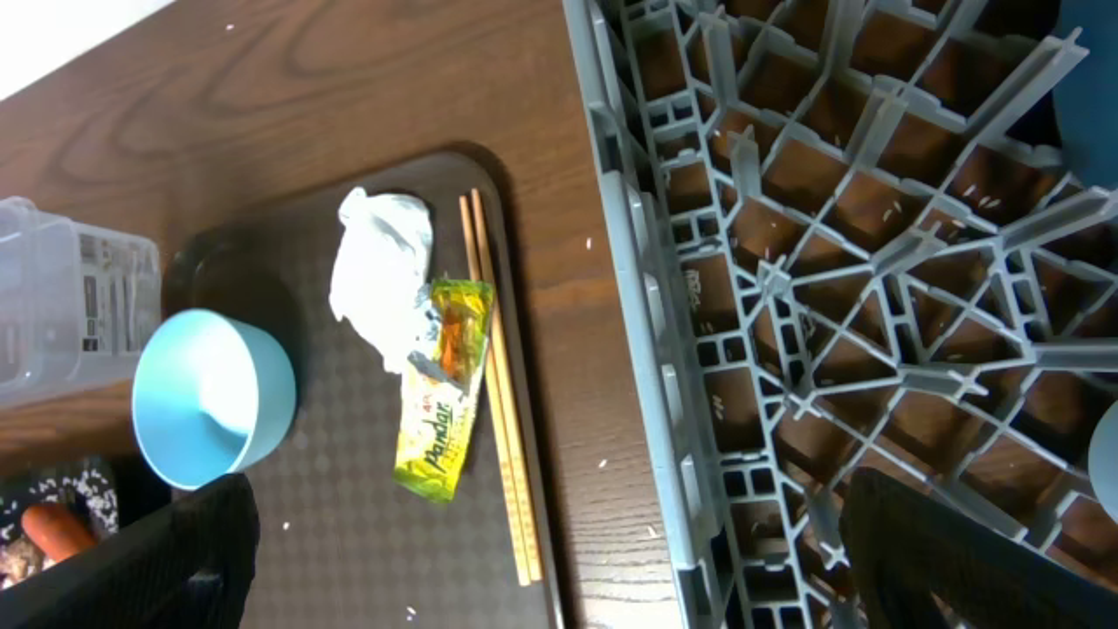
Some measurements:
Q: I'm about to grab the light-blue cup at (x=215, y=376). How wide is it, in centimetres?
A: 11.7 cm
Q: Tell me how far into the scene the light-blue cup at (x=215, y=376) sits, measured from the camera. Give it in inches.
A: 16.7 in
